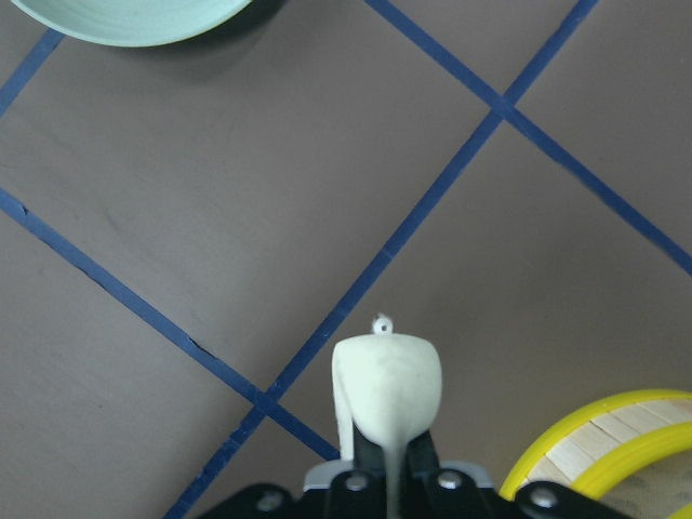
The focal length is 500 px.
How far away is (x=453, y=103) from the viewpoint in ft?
1.022

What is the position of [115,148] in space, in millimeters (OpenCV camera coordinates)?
(-144, -67, 306)

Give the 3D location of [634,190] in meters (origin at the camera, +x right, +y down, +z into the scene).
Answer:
(0.180, -0.043, 0.317)

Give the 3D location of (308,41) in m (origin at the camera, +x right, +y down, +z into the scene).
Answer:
(-0.026, -0.133, 0.307)

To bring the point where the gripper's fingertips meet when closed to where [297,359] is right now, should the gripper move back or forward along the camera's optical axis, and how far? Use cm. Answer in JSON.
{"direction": "forward", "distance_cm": 15.4}

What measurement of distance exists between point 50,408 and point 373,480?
0.907 feet

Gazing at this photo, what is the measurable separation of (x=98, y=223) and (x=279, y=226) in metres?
0.110

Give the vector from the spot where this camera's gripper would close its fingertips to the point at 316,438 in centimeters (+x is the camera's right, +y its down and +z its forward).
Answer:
(-3.4, 5.5, 15.6)

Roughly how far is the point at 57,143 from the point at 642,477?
1.346 ft

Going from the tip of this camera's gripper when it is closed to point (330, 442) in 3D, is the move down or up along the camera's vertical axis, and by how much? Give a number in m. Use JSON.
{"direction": "down", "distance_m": 0.058}

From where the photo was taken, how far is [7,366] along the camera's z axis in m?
0.308

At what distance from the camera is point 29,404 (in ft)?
1.013

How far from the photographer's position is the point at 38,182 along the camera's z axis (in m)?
0.305

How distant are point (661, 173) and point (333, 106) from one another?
21.2 cm

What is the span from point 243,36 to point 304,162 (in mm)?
85

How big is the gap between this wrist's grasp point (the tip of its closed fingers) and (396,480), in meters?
0.025

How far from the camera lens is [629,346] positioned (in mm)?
321

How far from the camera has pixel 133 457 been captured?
0.312m

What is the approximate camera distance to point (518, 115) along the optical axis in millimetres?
313

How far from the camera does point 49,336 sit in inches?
12.12

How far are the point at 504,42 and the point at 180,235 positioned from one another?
0.769 ft

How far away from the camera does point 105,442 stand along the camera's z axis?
0.311 meters
